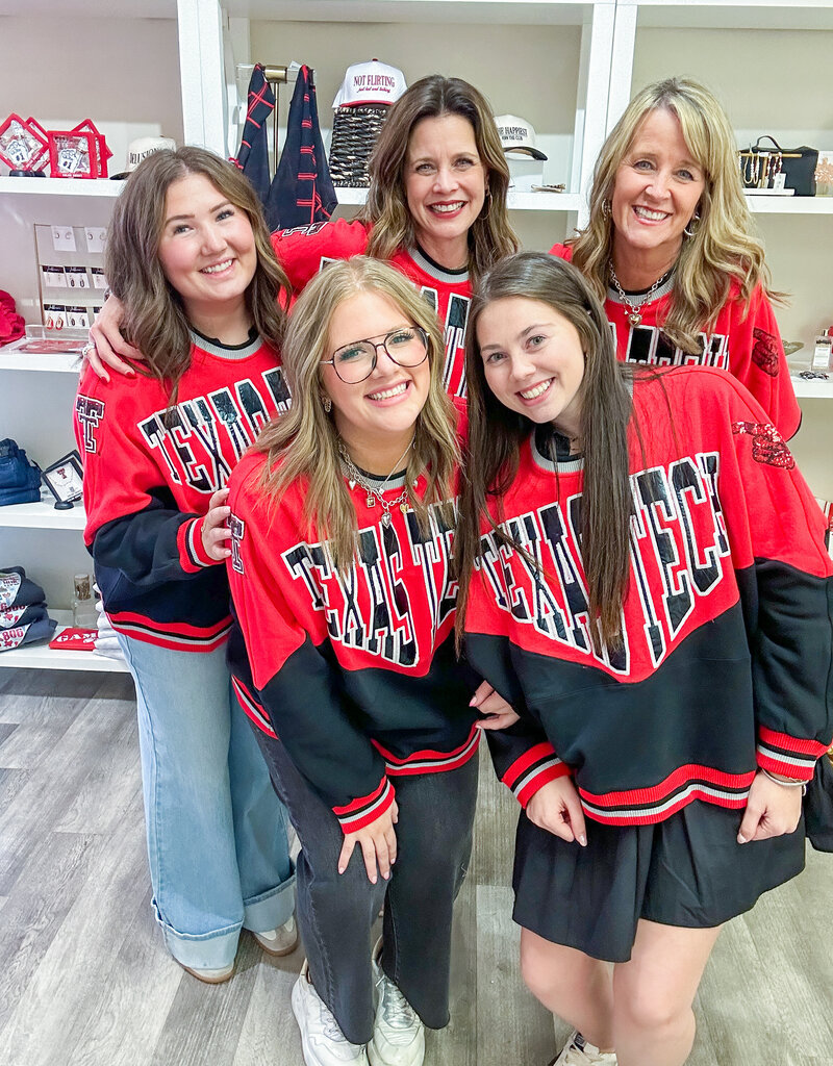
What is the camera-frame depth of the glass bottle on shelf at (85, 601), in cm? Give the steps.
Edge pixels: (85, 574), (85, 627)
Real span across the line of sight ≈ 18.8 cm
Span in the image = 627 - 574 = 53 px
Focal length ≈ 860 px
Depth = focal length * real span / span in the image = 860 * 18.8 / 53 = 305.1 cm
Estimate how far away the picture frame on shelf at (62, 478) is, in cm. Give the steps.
Edge pixels: (70, 451), (70, 507)
Real span across the line of sight ≈ 18.5 cm
Span in the image = 507 - 451 = 56 px
Depth = focal length * real span / span in the image = 860 * 18.5 / 56 = 284.1 cm
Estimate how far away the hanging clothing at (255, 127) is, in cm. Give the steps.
Edge pixels: (259, 64), (253, 187)
Real span across the line of sight ≈ 32.8 cm
Span in the image = sqrt((259 - 253)^2 + (187 - 64)^2) = 123 px
Depth = focal length * real span / span in the image = 860 * 32.8 / 123 = 229.3 cm
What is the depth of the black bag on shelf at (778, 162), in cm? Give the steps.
Edge pixels: (739, 164), (817, 164)
Real span across the line of sight ≈ 21.6 cm
Span in the image = 817 - 739 = 78 px
Depth = focal length * real span / span in the image = 860 * 21.6 / 78 = 238.2 cm
